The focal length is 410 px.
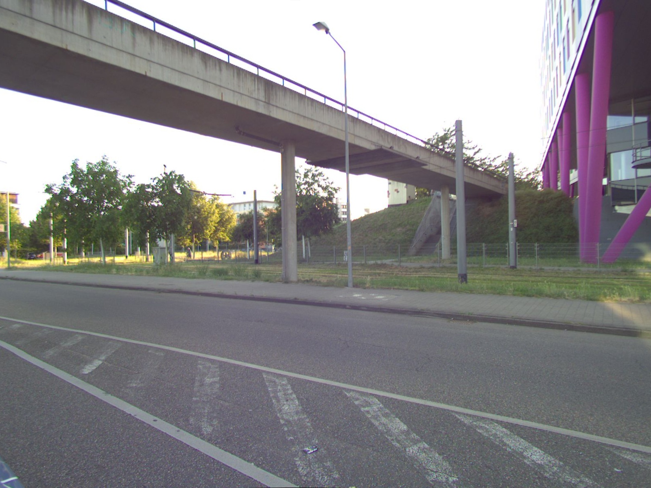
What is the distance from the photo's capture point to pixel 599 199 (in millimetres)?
23566

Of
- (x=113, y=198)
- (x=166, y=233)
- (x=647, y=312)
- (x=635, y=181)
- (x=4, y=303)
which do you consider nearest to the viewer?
(x=647, y=312)

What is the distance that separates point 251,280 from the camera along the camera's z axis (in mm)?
17352

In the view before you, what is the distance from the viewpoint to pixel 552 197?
116 ft

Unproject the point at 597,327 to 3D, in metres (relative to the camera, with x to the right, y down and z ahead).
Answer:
(4.96, 1.50, 7.79)

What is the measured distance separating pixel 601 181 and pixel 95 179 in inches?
1231

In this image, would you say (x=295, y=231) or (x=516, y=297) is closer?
(x=516, y=297)

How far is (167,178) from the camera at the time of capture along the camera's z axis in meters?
23.3

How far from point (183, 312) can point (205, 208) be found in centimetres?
4534

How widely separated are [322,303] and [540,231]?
27333 mm

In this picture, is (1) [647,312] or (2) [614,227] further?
(2) [614,227]

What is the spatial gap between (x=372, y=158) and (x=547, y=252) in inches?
705

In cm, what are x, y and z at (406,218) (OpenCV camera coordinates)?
(844, -265, 4343)

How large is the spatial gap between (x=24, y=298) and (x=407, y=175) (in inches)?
856

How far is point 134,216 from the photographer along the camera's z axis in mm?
21953

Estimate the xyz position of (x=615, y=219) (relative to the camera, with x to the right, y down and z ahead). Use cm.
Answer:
(2153, -179, 3179)

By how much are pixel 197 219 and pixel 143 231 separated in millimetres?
30996

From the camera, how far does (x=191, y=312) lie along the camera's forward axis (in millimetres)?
9897

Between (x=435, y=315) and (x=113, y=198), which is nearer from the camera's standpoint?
(x=435, y=315)

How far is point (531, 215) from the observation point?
114ft

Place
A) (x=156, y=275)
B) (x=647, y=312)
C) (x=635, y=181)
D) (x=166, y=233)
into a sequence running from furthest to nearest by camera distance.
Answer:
1. (x=635, y=181)
2. (x=166, y=233)
3. (x=156, y=275)
4. (x=647, y=312)

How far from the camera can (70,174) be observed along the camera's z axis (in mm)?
26403

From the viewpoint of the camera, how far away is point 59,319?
28.0ft
